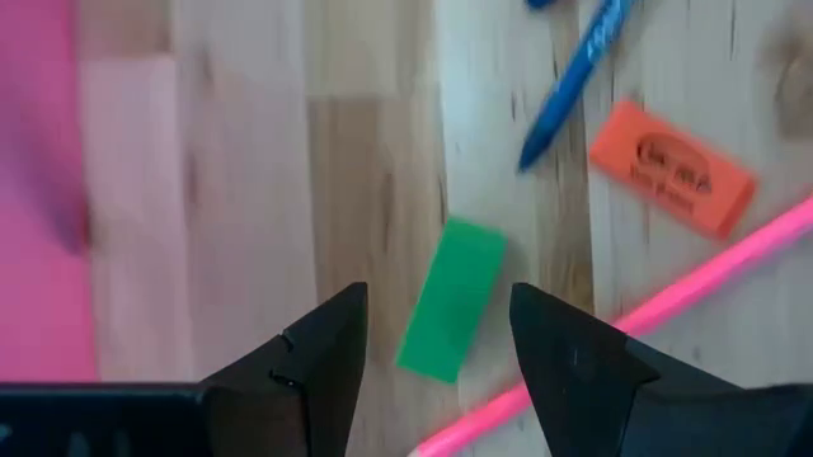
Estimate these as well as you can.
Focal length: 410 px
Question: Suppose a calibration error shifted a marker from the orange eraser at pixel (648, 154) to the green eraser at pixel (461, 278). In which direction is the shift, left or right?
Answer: left

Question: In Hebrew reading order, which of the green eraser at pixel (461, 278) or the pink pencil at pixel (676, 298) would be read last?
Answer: the green eraser

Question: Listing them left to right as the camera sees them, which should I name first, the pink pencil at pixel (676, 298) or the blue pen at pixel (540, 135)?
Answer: the blue pen

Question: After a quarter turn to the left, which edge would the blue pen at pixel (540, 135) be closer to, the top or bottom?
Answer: top

